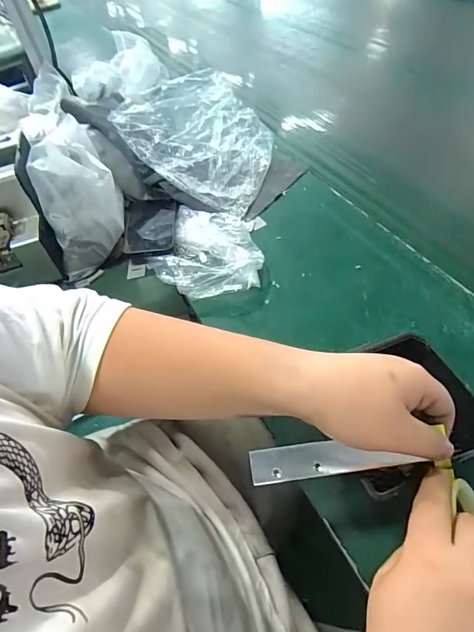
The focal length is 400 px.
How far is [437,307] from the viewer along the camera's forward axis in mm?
470

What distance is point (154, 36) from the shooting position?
4.411ft

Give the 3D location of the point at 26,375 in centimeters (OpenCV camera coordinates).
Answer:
(-15.9, 4.4, 29.5)

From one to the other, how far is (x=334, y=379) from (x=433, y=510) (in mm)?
99

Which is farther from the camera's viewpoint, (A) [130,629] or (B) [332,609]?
(B) [332,609]

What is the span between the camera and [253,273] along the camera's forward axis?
52.9 centimetres

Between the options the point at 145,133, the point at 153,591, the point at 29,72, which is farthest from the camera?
the point at 29,72

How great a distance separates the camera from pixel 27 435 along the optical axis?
26.3 cm

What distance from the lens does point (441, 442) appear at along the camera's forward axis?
29.1 centimetres

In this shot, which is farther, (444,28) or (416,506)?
(444,28)

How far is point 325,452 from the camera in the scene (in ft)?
0.999

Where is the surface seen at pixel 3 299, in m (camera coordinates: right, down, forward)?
(-0.182, -0.013, 0.303)

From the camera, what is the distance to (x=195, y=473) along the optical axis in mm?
489

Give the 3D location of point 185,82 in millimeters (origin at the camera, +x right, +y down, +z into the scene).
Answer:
(-88, -396, 669)

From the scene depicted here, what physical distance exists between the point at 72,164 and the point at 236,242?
0.239m

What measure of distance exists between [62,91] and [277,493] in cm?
78.6

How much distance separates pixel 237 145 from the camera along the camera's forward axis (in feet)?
2.372

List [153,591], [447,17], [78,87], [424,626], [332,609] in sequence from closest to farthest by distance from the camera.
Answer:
[424,626], [153,591], [332,609], [78,87], [447,17]

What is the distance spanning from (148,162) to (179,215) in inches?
4.40

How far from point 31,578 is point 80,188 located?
452 mm

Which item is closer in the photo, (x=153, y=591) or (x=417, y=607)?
(x=417, y=607)

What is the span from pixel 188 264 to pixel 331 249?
196 millimetres

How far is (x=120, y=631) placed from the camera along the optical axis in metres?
0.250
